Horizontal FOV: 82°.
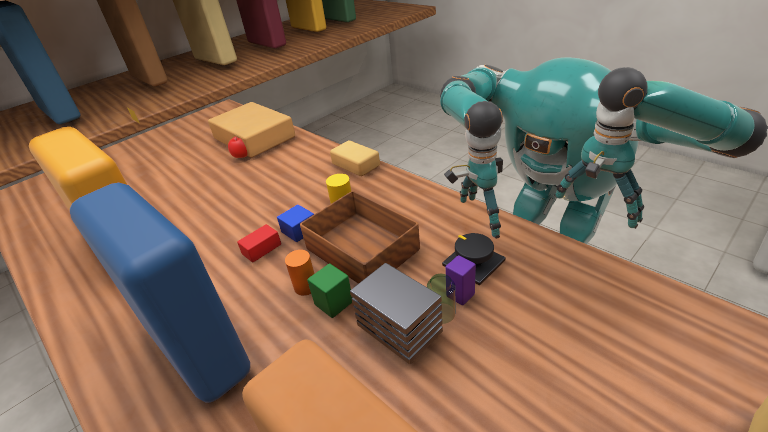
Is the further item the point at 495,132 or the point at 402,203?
the point at 402,203

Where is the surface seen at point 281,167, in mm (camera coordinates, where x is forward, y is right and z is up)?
(1637, -378, 179)

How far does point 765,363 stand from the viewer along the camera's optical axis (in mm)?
839

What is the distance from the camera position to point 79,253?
1.34 metres

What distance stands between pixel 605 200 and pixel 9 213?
211.2 cm

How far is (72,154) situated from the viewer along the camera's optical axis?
1.11 m

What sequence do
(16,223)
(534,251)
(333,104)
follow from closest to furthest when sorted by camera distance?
(534,251) < (16,223) < (333,104)

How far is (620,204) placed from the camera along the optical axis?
255.1 centimetres

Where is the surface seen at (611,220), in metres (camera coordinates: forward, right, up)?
(2.449, 1.256, -0.025)

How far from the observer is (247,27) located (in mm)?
2764

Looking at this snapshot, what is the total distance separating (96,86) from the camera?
2.53 meters

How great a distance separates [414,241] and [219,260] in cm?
55.4

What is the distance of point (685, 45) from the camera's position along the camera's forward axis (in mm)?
2577

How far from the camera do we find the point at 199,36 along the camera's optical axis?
250.0 centimetres

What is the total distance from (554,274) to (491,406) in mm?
389

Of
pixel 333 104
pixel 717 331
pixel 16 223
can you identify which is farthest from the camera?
pixel 333 104

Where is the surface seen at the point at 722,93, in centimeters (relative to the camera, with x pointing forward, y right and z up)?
(256.6, 195.8, 70.8)

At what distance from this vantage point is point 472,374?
34.86 inches

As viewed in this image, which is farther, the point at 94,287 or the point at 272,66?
the point at 272,66

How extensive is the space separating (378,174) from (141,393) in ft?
3.04

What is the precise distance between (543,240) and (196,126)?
5.264 feet

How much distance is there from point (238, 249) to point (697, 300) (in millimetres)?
1151

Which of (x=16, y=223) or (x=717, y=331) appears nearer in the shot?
(x=717, y=331)
